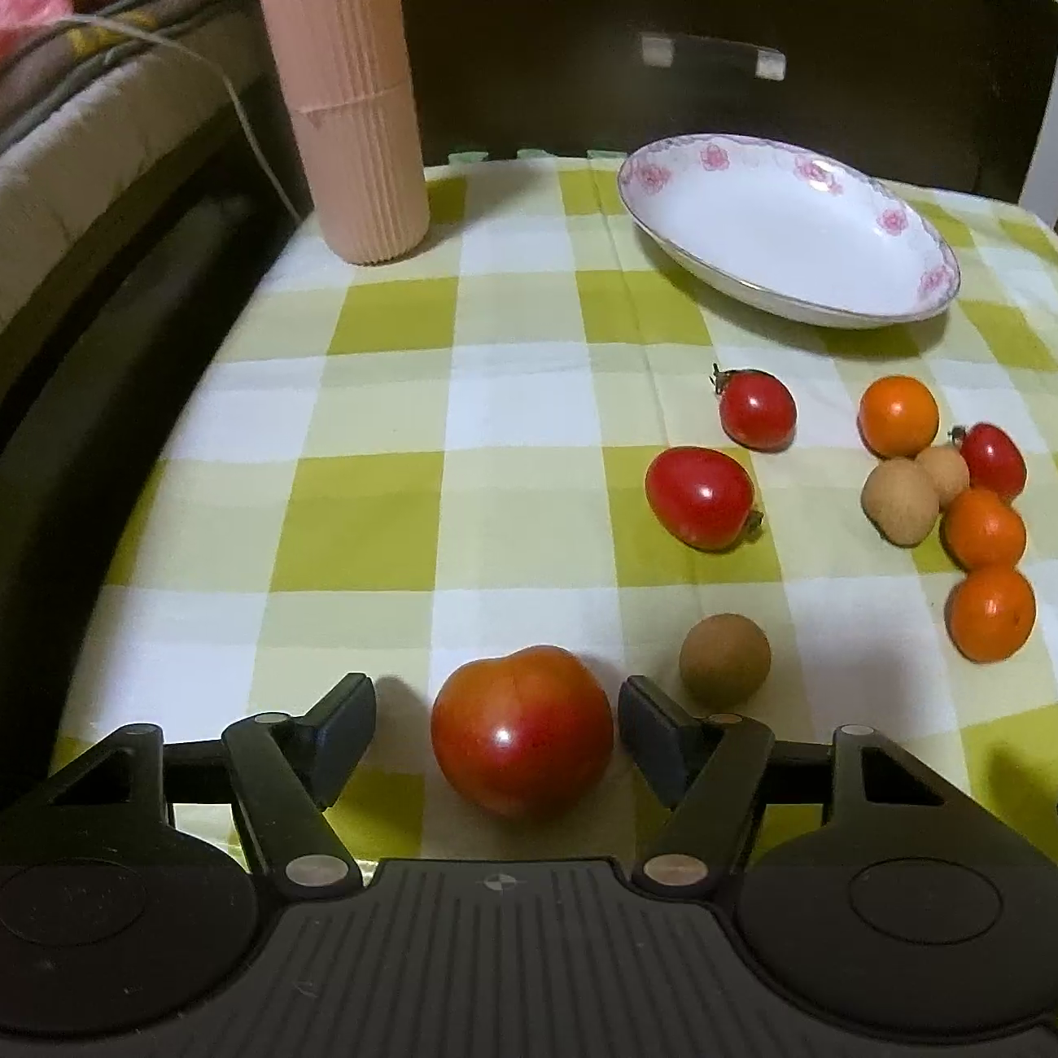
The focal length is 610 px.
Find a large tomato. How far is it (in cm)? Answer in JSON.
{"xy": [522, 731], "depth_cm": 12.6}
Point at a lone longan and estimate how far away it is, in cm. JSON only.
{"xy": [726, 660], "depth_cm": 15.3}
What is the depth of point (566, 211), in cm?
30.3
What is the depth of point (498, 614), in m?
0.183
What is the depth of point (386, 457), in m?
0.217
